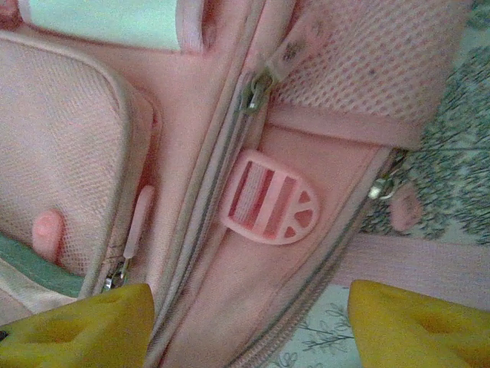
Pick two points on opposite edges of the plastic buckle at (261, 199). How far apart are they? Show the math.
Real size ≈ 3.9 cm
Opposite edges: (228, 182), (313, 227)
Size in pixels = √((313 − 228)² + (227 − 182)²) = 96 px
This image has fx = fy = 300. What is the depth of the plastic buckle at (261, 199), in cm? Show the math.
Depth = focal length × real size / size in pixels = 300 × 3.9 / 96 = 12.2 cm
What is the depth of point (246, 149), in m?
0.124
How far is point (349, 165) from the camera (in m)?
0.115
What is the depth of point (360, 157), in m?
0.112
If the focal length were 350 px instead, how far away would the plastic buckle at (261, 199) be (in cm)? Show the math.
Depth = focal length × real size / size in pixels = 350 × 3.9 / 96 = 14.2 cm
